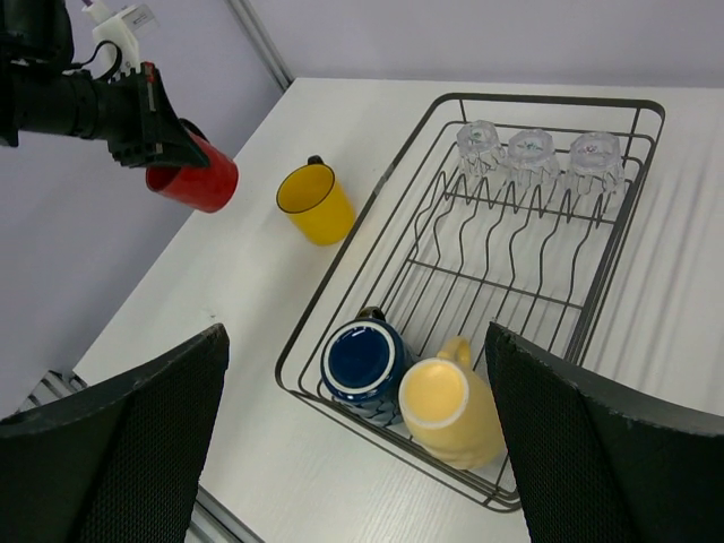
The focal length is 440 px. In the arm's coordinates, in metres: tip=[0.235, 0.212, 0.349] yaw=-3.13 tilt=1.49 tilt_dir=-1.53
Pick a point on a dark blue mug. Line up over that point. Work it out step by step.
Dark blue mug: pixel (365, 355)
Where the gripper would land: (493, 487)
Gap right in the picture ≈ -0.084 m
Gap up in the picture ≈ 0.103 m
Picture right, in the arm's axes = (cos(yaw), sin(yaw)) = (cos(-3.13), sin(-3.13)) = (-1.000, -0.012)
Picture up, in the arm's axes = (-sin(yaw), cos(yaw)) = (0.012, -1.000)
Move = gap right × picture right + gap up × picture up = -0.084 × (-1.000, -0.012) + 0.103 × (0.012, -1.000) = (0.085, -0.102) m
Goal = tip + move = (0.235, 0.212) + (0.085, -0.102) = (0.320, 0.110) m
Length of the move = √(0.085² + (-0.102)²) = 0.133 m
Lined up to begin with (within 0.02 m)? 0.133 ≥ 0.02, so no
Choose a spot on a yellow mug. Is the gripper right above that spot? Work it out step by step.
Yellow mug: pixel (325, 208)
Where the gripper would land: (493, 487)
Gap right in the picture ≈ -0.148 m
Gap up in the picture ≈ 0.336 m
Picture right, in the arm's axes = (cos(yaw), sin(yaw)) = (cos(-3.13), sin(-3.13)) = (-1.000, -0.012)
Picture up, in the arm's axes = (-sin(yaw), cos(yaw)) = (0.012, -1.000)
Move = gap right × picture right + gap up × picture up = -0.148 × (-1.000, -0.012) + 0.336 × (0.012, -1.000) = (0.152, -0.334) m
Goal = tip + move = (0.235, 0.212) + (0.152, -0.334) = (0.387, -0.122) m
Length of the move = √(0.152² + (-0.334)²) = 0.367 m
Lined up (within 0.02 m)? 0.367 ≥ 0.02, so no
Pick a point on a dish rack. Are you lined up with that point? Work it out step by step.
Dish rack: pixel (456, 253)
Where the gripper would land: (493, 487)
Gap right in the picture ≈ 0.001 m
Gap up in the picture ≈ 0.267 m
Picture right, in the arm's axes = (cos(yaw), sin(yaw)) = (cos(-3.13), sin(-3.13)) = (-1.000, -0.012)
Picture up, in the arm's axes = (-sin(yaw), cos(yaw)) = (0.012, -1.000)
Move = gap right × picture right + gap up × picture up = 0.001 × (-1.000, -0.012) + 0.267 × (0.012, -1.000) = (0.002, -0.267) m
Goal = tip + move = (0.235, 0.212) + (0.002, -0.267) = (0.237, -0.055) m
Length of the move = √(0.002² + (-0.267)²) = 0.267 m
Lined up (within 0.02 m)? 0.267 ≥ 0.02, so no
